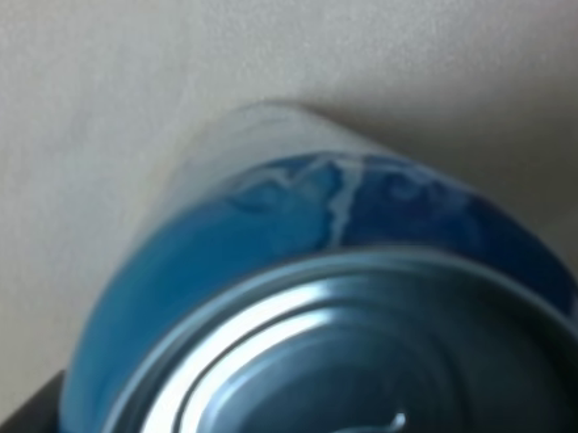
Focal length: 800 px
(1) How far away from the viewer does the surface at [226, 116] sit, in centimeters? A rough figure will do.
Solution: Maybe 24 centimeters.
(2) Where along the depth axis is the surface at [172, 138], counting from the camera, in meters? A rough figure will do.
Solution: Maybe 0.24 meters.
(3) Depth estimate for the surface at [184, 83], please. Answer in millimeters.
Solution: That's 238 millimeters.
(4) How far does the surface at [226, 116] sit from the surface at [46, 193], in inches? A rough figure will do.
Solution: roughly 2 inches
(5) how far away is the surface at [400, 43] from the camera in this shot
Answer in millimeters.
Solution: Somewhere near 242 millimeters.
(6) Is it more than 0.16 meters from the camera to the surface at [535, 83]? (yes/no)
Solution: yes
